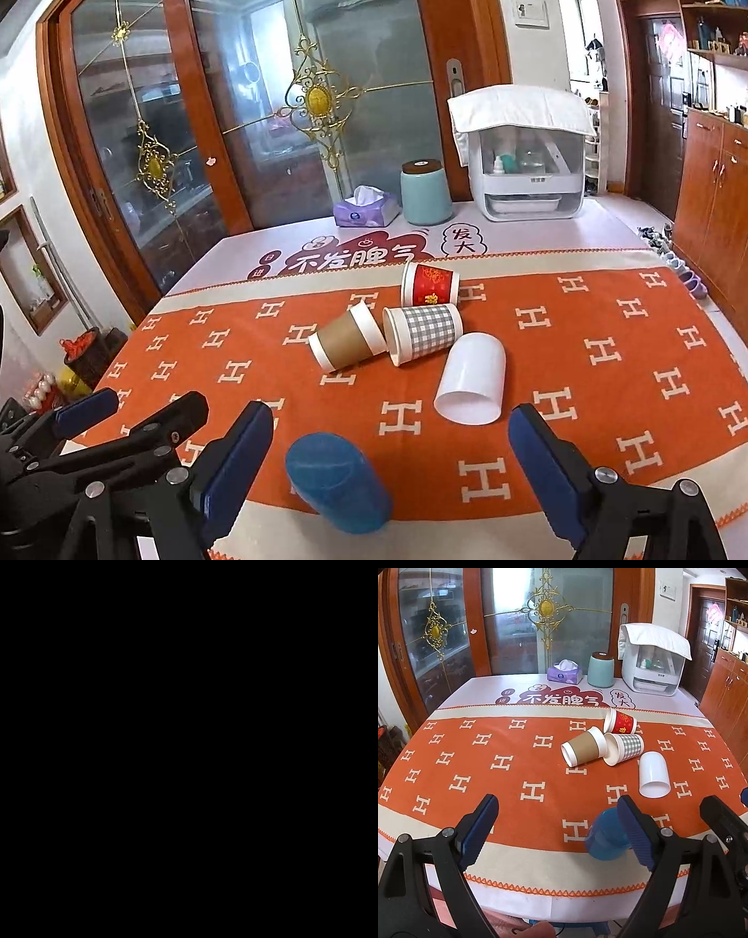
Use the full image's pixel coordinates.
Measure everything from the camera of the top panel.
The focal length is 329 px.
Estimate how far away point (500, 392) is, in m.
0.32
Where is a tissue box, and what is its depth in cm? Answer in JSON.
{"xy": [367, 208], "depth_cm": 75.6}
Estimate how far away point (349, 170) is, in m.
0.86
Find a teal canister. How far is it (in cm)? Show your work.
Pixel: (425, 192)
Opposite edges: (401, 196), (449, 189)
Apparent size = √((449 − 401)² + (196 − 189)²) = 49 px
Real size ≈ 10.9 cm
Depth = focal length × real size / apparent size = 329 × 10.9 / 49 = 73.2 cm
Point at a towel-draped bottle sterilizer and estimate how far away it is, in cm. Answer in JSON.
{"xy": [527, 167], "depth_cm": 61.3}
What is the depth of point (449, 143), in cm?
75.9
